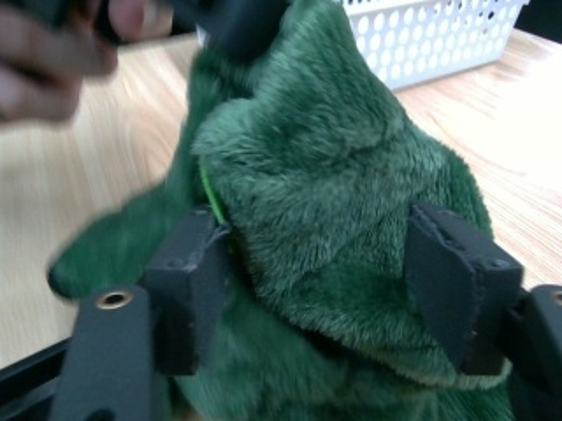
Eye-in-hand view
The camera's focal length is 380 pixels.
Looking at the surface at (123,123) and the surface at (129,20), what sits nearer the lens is the surface at (129,20).
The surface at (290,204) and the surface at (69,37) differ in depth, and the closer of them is the surface at (290,204).
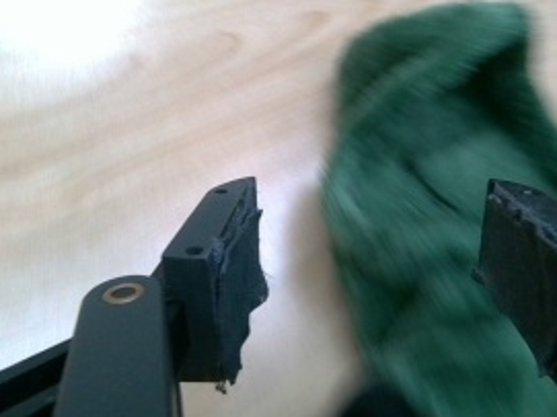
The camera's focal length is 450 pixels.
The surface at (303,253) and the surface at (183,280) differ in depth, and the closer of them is the surface at (183,280).
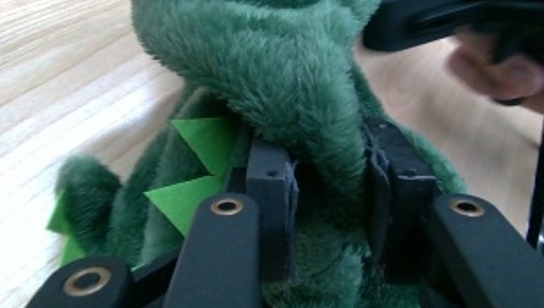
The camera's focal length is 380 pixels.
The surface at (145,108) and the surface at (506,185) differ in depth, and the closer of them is the surface at (145,108).
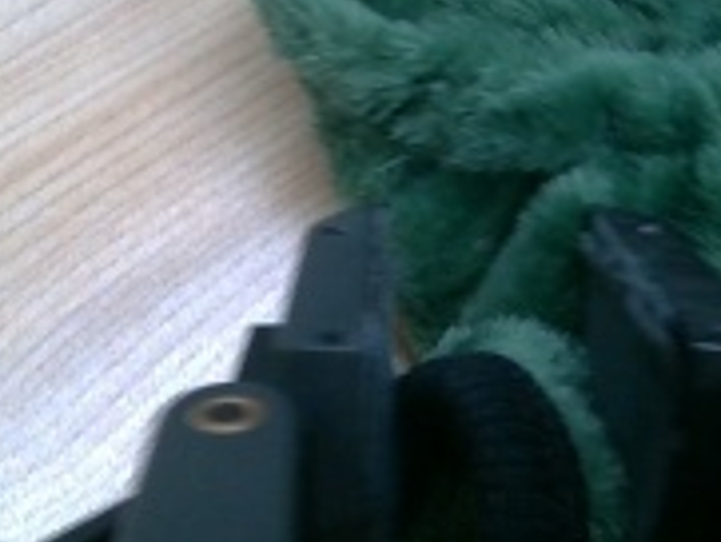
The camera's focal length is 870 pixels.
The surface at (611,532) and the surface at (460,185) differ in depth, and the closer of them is the surface at (611,532).
